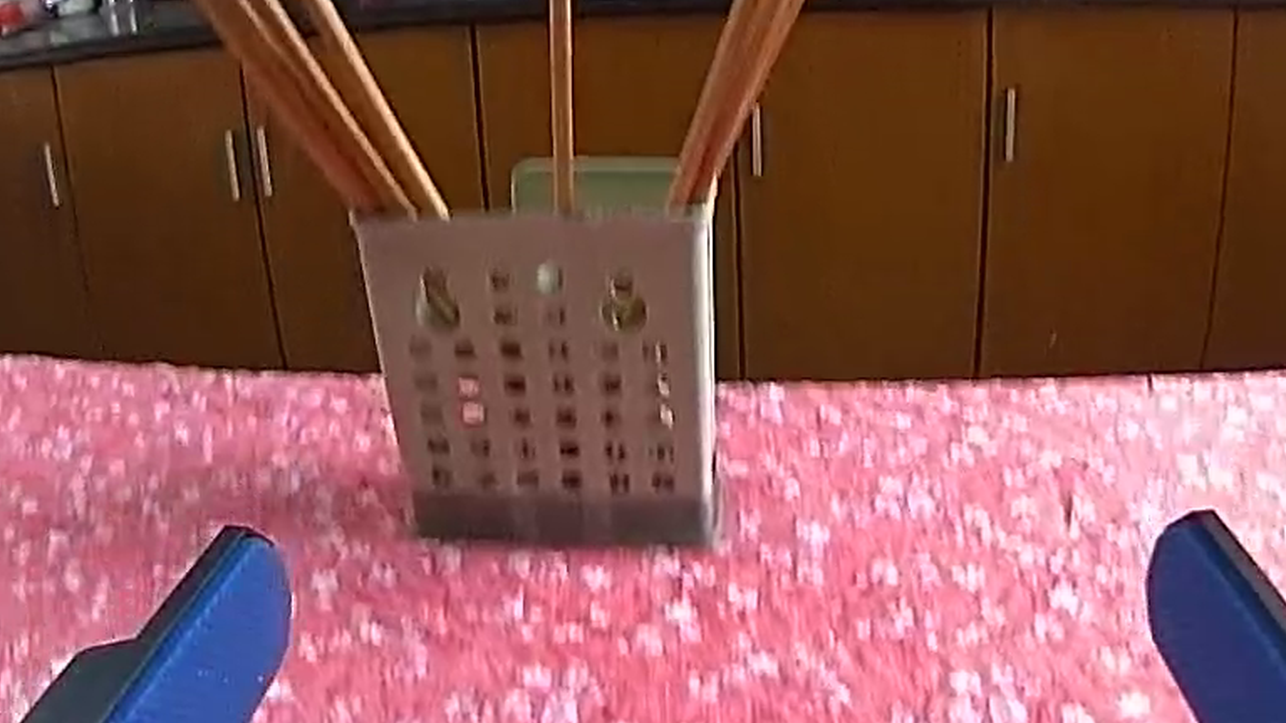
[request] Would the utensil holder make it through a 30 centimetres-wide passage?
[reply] Yes
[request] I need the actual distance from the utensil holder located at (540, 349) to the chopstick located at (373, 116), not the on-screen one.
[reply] 10.7 centimetres
